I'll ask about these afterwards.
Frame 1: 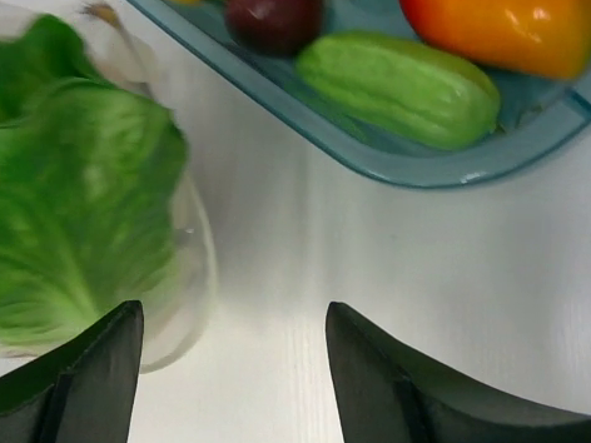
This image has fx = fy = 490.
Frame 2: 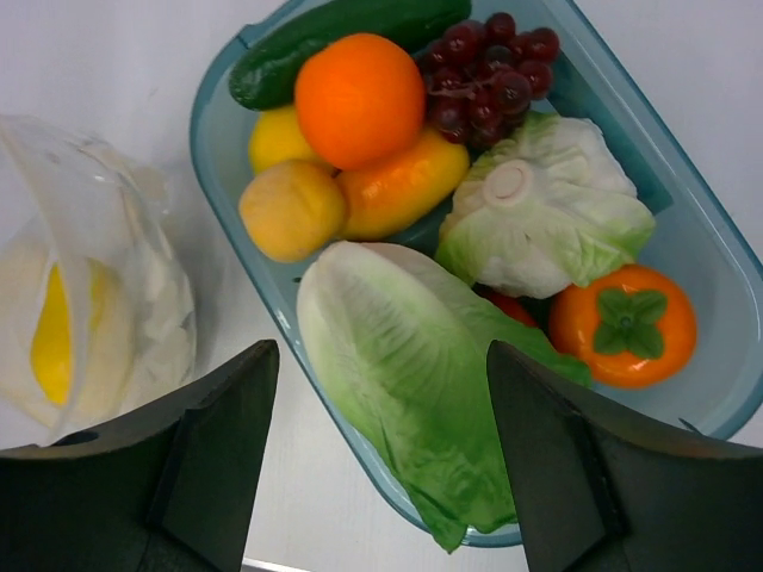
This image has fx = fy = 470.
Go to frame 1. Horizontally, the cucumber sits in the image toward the right.
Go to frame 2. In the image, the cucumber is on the left.
